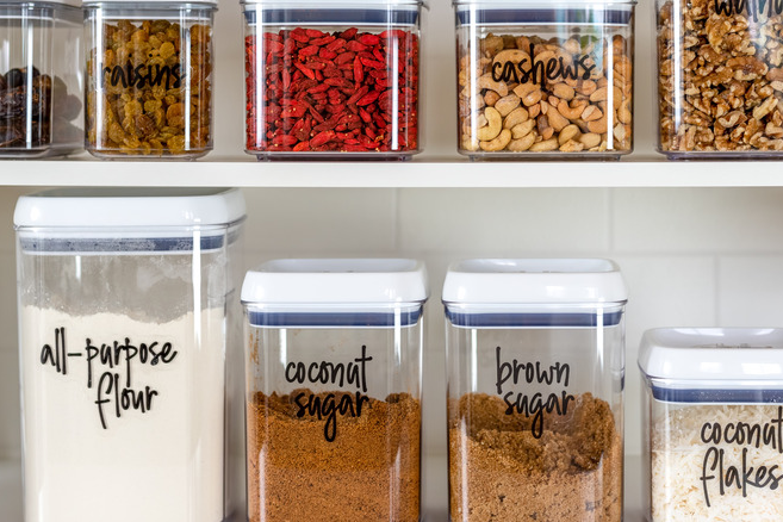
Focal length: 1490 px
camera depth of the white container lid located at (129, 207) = 100.8 cm
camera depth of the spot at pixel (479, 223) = 121.4 cm
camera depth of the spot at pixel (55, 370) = 101.4 cm
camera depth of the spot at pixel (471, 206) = 121.4 cm
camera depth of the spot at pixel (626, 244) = 121.6 cm
